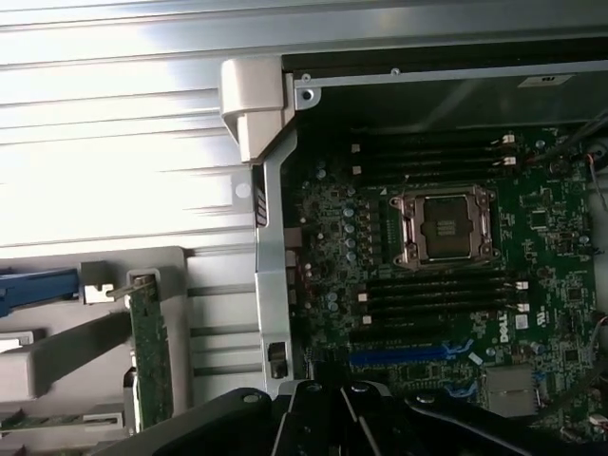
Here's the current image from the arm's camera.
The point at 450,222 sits 35.3 cm from the camera.
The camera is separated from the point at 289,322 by 20.4 cm.
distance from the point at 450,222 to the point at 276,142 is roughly 21.2 cm
